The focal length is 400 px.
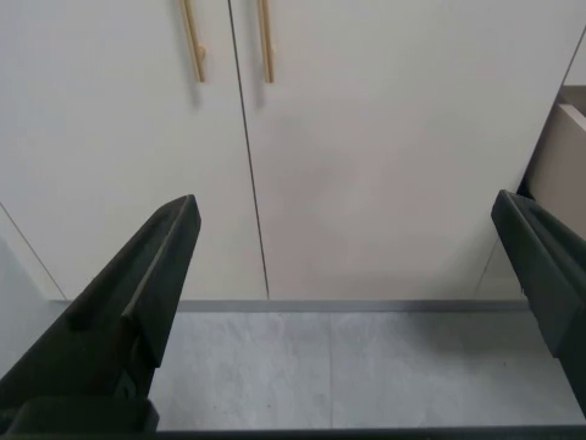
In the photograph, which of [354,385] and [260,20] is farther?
[354,385]

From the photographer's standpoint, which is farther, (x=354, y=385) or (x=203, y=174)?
(x=354, y=385)

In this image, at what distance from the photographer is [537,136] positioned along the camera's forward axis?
531 millimetres

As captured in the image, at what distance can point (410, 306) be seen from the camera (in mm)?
872

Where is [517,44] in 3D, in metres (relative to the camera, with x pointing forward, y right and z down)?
(0.449, 0.260, -0.204)

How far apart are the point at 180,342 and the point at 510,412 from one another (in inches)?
26.59

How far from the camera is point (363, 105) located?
506 mm

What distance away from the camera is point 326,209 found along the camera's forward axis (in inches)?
24.78

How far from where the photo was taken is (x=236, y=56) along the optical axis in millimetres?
471

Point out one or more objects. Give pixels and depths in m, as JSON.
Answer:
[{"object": "cabinet doors", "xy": [332, 135], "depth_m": 0.537}]

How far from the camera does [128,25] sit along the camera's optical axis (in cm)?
44.9

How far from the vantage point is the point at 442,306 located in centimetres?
86.9

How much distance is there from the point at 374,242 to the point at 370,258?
4.1 cm

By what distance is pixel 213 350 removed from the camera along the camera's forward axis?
83.8cm

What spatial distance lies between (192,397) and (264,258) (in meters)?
0.304

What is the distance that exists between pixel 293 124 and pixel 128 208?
0.298 meters

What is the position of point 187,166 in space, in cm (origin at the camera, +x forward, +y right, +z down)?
(57.8, -14.8, -7.5)

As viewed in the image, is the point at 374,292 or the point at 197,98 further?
the point at 374,292
